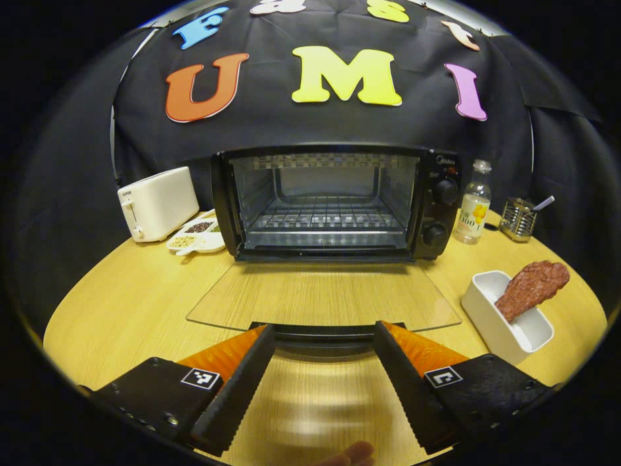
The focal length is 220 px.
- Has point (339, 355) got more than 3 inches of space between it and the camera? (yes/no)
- yes
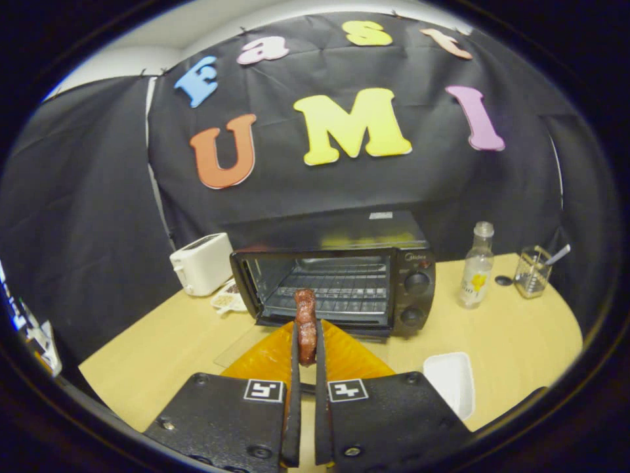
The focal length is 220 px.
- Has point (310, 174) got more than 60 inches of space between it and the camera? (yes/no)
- no
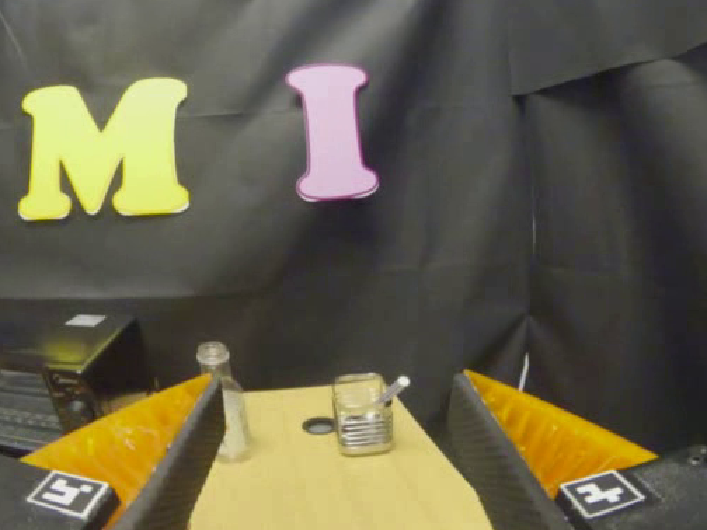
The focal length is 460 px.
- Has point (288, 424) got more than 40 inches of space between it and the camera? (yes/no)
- no
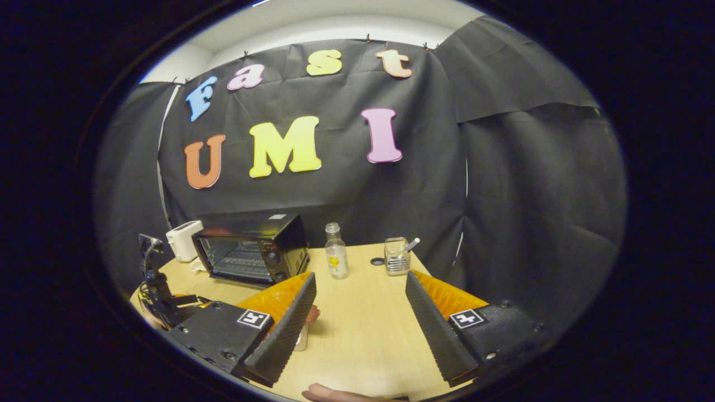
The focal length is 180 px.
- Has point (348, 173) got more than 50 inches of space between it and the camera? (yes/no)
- no
